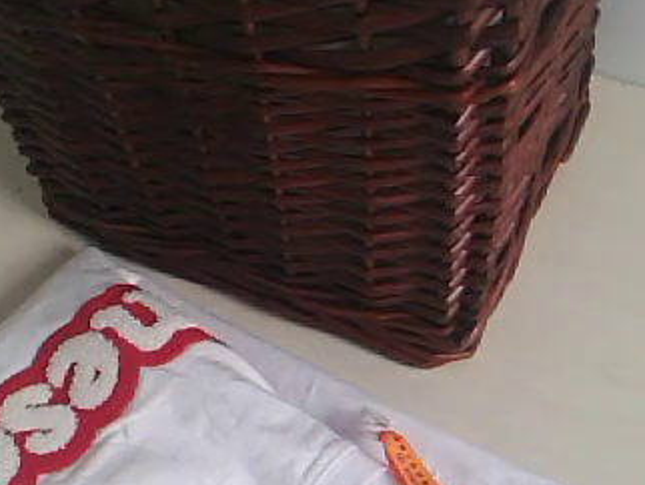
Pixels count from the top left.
**Question:** Quick one: depth of the folded white cotton T-shirt @ (199, 429)? Roughly is fine.
**Answer:** 20 inches

**Question:** Depth estimate for the spot at pixel (469, 61), please. Roughly is fine.
**Answer:** 14 inches

**Question:** At what distance from the camera does the spot at pixel (509, 331) appear? Roughly is fine.
**Answer:** 21 inches

**Question:** Judging from the image, how far is the folded white cotton T-shirt @ (199, 429) from the spot at pixel (423, 77)? Roughly is fine.
**Answer:** 9 inches

**Question:** For my depth test, please say which of the spot at pixel (185, 81) and the spot at pixel (525, 379) is the farther object.
**Answer:** The spot at pixel (525, 379)

**Question:** How much distance separates the camera from the spot at pixel (119, 237)? Roughly is fine.
**Answer:** 23 inches

